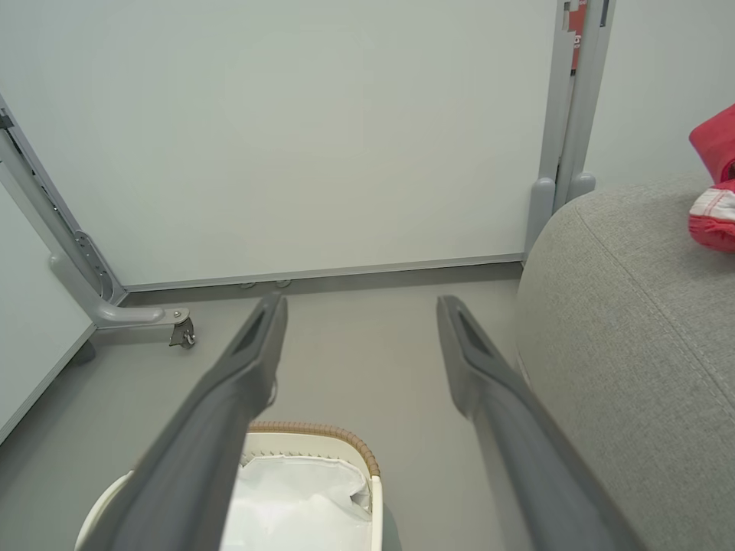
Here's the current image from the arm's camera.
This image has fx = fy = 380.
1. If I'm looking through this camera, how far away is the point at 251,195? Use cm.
73.2
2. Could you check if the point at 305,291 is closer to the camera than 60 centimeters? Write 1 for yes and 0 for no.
0
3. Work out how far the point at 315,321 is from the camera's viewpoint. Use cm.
81.3
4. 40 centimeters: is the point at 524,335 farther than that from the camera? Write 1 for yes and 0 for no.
1
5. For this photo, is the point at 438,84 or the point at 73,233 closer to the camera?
point at 438,84
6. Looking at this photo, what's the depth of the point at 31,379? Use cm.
63.0
